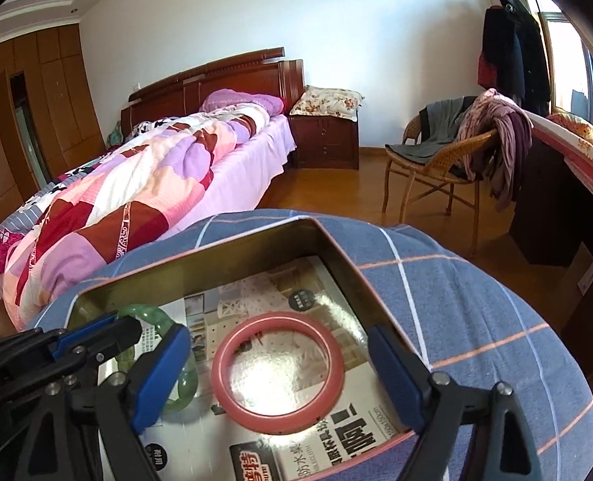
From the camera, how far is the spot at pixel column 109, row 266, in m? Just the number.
0.225
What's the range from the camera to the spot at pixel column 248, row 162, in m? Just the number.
1.136
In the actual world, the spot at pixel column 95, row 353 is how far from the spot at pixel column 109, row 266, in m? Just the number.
0.179
